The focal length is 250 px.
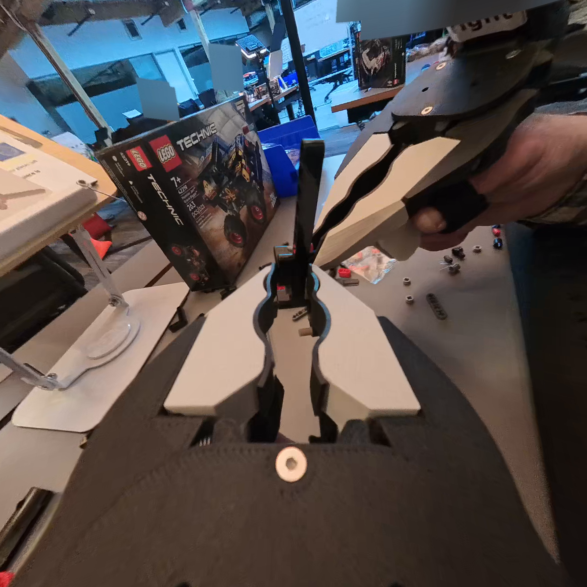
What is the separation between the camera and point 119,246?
2.968m

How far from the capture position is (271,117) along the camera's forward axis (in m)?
2.715

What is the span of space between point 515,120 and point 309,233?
0.110 m

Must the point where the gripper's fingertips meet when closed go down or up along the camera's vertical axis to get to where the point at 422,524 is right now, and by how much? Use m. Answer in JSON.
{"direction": "down", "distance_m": 0.054}

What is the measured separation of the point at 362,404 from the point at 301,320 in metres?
0.210

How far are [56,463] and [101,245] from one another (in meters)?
3.210

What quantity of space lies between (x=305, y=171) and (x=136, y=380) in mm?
93

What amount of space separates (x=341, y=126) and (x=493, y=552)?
436.3 cm

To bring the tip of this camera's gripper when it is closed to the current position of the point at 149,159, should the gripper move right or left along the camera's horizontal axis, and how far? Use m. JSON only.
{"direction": "left", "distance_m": 0.144}

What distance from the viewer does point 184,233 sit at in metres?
0.301

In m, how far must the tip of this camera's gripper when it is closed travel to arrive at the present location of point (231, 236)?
0.233

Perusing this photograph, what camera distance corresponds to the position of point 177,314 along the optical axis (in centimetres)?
34.1

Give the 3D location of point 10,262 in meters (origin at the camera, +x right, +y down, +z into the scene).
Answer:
(-0.258, -0.028, 0.225)

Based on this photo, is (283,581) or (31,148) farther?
(31,148)

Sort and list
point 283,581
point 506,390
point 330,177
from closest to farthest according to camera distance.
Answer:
1. point 283,581
2. point 506,390
3. point 330,177

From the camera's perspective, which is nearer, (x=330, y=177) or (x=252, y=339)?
(x=252, y=339)

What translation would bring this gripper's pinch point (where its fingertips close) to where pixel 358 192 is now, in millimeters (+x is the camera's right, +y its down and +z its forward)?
(42, -50, 8)

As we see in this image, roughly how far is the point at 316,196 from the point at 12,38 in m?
8.201

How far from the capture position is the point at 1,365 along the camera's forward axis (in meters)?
0.404

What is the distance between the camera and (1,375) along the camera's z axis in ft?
1.248

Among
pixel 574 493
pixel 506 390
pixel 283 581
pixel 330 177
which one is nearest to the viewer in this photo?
pixel 283 581

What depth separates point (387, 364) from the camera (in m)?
0.075

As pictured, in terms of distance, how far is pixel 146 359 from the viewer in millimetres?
304

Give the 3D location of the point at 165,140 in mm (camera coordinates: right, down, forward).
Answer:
(-134, -161, 259)

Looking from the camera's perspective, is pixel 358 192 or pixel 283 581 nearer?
pixel 283 581

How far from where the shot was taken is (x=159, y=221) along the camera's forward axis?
0.971 ft

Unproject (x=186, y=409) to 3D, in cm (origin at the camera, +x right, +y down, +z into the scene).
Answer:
(-2.7, 3.0, 6.3)
